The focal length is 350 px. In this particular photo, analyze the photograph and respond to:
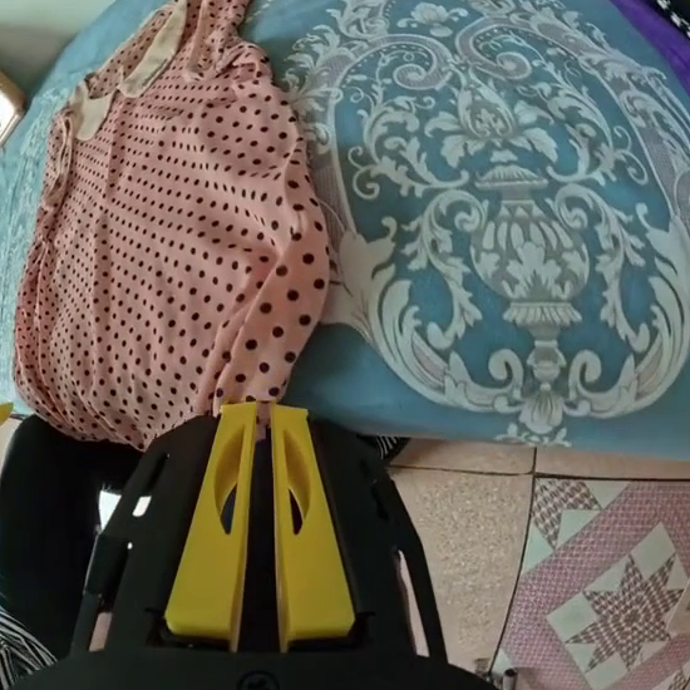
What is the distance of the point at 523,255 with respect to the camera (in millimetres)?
186

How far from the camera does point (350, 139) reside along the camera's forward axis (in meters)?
0.236

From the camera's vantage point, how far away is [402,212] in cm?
21.4

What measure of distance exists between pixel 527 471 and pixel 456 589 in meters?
0.279

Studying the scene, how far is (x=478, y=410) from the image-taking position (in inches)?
7.76

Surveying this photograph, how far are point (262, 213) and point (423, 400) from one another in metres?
0.151

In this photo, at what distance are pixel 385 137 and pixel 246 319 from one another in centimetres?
15.7

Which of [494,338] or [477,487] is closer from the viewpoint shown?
[494,338]

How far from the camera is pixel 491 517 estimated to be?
0.604 metres

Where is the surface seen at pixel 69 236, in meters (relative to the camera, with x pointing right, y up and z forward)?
(-0.341, 0.161, 0.357)

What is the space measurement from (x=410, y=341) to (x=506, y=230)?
0.280 ft

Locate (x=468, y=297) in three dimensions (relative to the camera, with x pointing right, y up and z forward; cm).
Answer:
(6.8, 2.7, 19.1)

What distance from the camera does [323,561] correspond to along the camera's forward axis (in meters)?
0.063

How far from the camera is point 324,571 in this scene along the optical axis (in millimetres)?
61

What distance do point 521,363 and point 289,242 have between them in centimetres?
14.4

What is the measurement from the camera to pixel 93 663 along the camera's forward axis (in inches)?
1.12

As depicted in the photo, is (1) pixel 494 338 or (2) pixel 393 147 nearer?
(1) pixel 494 338

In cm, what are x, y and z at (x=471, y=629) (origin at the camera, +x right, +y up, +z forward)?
(30.7, -56.6, 56.8)

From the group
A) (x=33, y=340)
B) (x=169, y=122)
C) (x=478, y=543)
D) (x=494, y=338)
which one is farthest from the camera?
(x=478, y=543)

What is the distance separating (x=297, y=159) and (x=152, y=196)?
17.3 centimetres

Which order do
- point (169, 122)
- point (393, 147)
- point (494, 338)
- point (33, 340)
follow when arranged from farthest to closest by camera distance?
point (33, 340) > point (169, 122) > point (393, 147) > point (494, 338)

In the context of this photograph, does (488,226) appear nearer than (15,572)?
Yes

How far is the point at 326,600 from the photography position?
0.181ft
